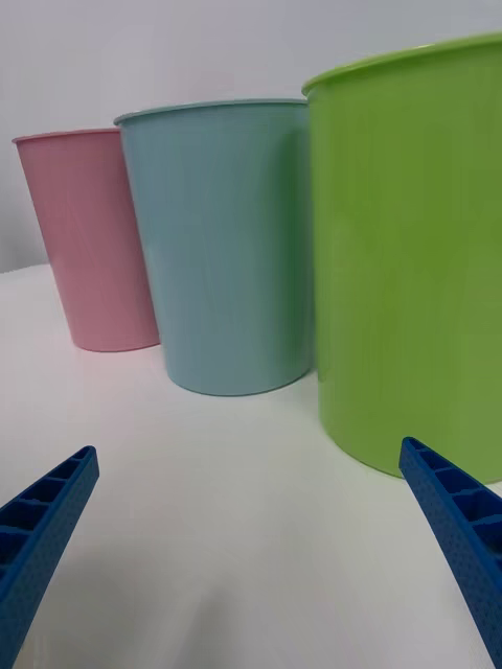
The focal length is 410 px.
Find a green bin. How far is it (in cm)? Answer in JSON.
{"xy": [418, 260], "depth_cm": 19.7}
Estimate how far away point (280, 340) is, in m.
0.345
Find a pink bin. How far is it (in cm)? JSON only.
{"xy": [98, 240], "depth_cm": 40.9}
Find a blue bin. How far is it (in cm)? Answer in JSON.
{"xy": [221, 252], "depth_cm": 30.5}
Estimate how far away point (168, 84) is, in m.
0.616
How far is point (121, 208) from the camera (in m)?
0.401
